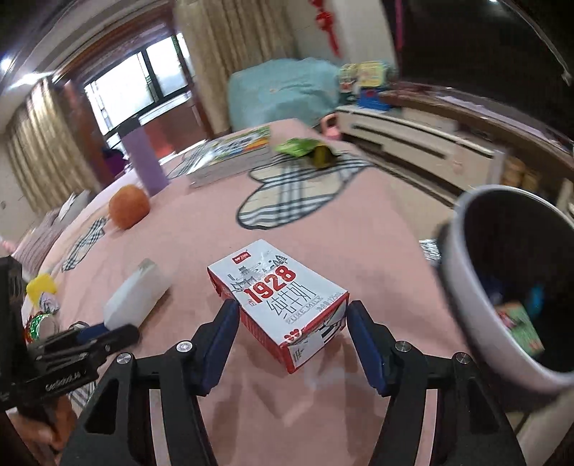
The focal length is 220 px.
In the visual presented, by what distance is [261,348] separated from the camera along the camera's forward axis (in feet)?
0.448

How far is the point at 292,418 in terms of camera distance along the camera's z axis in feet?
0.324

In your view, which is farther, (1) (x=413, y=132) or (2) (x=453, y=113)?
(1) (x=413, y=132)

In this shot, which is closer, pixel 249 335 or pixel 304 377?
pixel 304 377

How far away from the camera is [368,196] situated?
22.1cm

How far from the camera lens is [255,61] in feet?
5.607

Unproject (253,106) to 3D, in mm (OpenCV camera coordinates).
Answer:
(-310, -1119, 1498)

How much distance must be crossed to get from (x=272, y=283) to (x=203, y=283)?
10.0cm

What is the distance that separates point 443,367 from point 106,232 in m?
0.588

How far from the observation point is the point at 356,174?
256mm

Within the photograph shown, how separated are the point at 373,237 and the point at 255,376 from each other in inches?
5.58

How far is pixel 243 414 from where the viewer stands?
4.13 inches

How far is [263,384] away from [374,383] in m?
0.080

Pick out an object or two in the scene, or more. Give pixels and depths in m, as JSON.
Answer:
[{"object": "low cabinet", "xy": [413, 136], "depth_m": 0.909}, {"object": "white bin", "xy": [463, 258], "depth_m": 0.106}]

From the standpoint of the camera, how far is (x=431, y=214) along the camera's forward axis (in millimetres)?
834

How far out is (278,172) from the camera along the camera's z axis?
31.3 centimetres

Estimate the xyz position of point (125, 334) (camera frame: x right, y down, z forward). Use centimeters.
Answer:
(-13.9, 7.5, 13.6)

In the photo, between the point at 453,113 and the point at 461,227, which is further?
the point at 453,113
